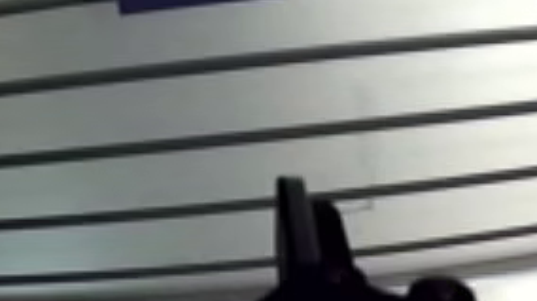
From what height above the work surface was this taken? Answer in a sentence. It's 14.4 inches up.
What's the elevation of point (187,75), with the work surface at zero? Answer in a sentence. Its height is 0.0 inches.
